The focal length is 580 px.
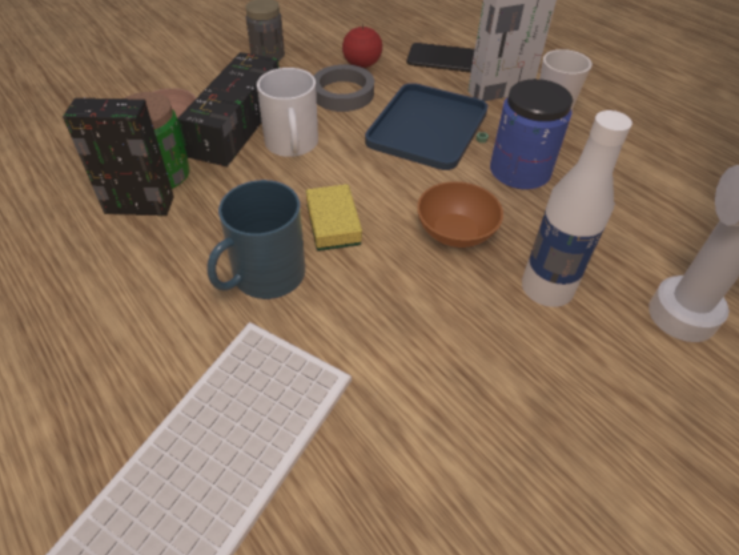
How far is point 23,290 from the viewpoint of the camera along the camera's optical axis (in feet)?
2.198

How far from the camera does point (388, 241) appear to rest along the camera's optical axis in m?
0.737

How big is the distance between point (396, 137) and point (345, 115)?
10.0cm

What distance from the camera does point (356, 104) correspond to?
0.914m

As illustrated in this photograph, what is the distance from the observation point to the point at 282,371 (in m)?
0.592

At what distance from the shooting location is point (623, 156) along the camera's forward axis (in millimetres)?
858

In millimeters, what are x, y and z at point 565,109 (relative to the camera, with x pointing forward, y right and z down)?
(715, 238, -205)

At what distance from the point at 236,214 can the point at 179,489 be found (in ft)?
0.975

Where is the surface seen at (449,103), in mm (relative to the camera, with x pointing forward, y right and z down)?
(933, 128, -281)

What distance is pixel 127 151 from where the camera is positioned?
2.209ft

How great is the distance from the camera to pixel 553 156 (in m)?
0.766

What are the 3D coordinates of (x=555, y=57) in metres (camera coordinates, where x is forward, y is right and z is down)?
(0.845, 0.269, -0.318)

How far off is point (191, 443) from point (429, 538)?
230 mm

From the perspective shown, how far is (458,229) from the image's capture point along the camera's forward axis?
748mm

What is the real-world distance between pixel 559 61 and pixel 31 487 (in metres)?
0.839

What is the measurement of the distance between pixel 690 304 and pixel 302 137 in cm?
52.4

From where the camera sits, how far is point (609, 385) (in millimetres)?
614
